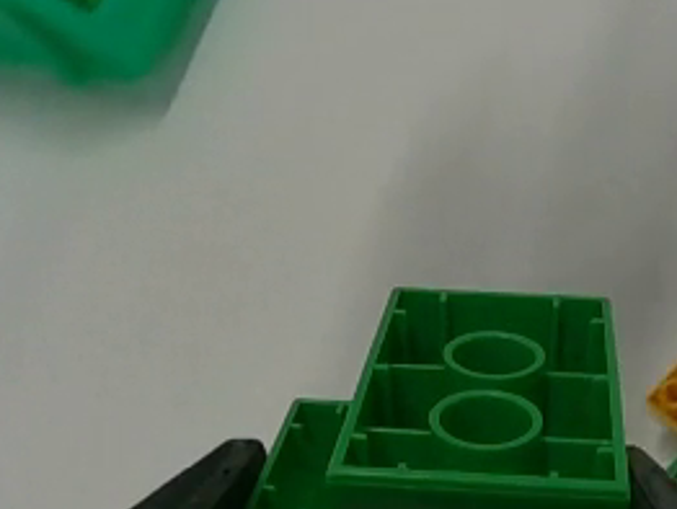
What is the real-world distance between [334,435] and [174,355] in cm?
28.4

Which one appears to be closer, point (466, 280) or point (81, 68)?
point (466, 280)

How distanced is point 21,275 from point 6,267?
11 mm

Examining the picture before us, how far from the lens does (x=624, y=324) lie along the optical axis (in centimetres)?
34.9

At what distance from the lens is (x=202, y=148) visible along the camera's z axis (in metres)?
0.469

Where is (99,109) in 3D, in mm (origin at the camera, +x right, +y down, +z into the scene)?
(-112, -68, 509)

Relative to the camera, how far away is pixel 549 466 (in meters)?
0.111

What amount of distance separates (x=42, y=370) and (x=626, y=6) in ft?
0.947

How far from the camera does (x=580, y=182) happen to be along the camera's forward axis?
383 mm

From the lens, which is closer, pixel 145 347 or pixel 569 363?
pixel 569 363

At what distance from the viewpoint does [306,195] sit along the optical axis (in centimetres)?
43.3

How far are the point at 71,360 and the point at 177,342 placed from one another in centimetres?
5.1

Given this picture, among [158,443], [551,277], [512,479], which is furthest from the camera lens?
[158,443]

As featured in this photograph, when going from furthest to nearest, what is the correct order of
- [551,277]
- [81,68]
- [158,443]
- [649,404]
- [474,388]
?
[81,68], [158,443], [551,277], [649,404], [474,388]

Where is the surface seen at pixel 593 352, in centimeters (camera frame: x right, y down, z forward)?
(3.5, 1.3, 13.6)

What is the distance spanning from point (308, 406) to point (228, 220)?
29.8cm

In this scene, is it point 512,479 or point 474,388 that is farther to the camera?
point 474,388

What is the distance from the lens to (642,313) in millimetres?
348

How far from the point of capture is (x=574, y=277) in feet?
1.198

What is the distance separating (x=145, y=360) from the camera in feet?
1.399

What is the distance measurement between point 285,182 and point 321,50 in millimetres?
68

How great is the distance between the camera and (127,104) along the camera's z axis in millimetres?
503

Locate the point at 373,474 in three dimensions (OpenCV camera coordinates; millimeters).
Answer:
(4, 23, 104)
